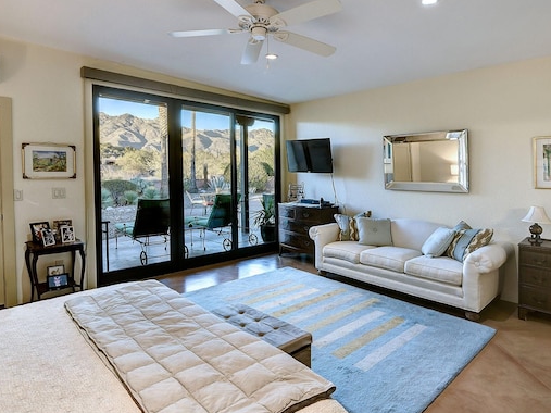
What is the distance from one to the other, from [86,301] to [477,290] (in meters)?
3.26

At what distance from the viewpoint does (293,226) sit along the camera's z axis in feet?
18.7

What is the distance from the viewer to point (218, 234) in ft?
18.7

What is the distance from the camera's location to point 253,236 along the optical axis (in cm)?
626

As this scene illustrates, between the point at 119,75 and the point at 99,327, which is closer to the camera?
the point at 99,327

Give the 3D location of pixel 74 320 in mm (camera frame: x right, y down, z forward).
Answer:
(-1097, 622, 1939)

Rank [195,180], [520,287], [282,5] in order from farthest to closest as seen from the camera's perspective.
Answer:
[195,180] → [520,287] → [282,5]

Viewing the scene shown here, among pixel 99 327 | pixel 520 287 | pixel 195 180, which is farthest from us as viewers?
pixel 195 180

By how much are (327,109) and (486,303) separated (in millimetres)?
3712

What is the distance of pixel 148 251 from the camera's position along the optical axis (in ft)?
16.2

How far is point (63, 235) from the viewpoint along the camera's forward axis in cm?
385

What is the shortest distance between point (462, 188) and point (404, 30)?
2.09 meters

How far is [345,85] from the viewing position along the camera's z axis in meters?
5.00

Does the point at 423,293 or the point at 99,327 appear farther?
the point at 423,293

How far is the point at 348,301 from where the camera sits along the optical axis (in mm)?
3850

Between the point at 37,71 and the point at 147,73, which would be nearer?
the point at 37,71

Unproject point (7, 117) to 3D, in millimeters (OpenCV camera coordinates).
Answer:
(-2669, -879, 3588)

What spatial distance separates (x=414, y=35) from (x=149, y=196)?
12.0 feet

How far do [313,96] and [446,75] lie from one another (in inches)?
80.1

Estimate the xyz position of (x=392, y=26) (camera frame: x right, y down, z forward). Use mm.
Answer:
(999, -1526, 3010)

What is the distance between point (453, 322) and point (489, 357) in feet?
2.01

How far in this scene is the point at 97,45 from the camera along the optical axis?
11.9 ft

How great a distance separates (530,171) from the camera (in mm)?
3734
